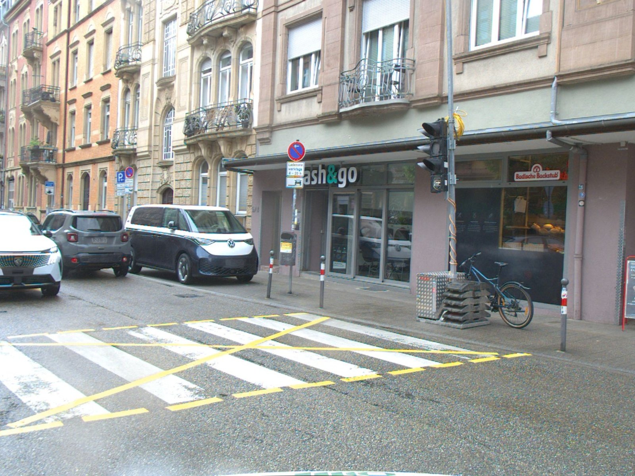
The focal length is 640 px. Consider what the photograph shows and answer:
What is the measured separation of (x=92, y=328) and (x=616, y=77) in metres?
9.45

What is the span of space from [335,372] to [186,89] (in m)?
19.6

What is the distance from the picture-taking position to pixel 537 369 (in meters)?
7.47

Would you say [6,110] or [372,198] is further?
[6,110]

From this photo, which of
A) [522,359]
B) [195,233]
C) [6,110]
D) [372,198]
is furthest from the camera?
[6,110]

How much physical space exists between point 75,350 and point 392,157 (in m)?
8.80

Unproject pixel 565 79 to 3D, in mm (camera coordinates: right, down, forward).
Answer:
(4494, -2738, 11639)

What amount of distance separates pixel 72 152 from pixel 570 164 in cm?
3126

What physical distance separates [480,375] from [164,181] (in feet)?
70.1

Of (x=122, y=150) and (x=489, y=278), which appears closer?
(x=489, y=278)

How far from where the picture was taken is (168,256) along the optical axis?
54.3ft

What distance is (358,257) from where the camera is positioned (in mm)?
16332

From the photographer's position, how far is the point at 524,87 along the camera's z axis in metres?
12.5

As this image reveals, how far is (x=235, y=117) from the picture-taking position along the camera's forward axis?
21687 millimetres

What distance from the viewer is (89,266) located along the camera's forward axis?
1574 cm

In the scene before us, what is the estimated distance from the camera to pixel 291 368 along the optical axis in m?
7.08

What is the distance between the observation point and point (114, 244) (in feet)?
52.5

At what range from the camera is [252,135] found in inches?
815

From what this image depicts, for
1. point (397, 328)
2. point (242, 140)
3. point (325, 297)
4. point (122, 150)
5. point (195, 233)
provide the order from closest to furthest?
1. point (397, 328)
2. point (325, 297)
3. point (195, 233)
4. point (242, 140)
5. point (122, 150)

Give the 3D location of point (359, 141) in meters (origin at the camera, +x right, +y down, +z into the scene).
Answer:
(1.08, -2.37, 16.40)

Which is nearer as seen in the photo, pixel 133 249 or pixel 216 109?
pixel 133 249

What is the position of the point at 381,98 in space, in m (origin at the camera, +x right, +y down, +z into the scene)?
(1.61, -3.36, 16.24)

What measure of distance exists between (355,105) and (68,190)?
26344 mm
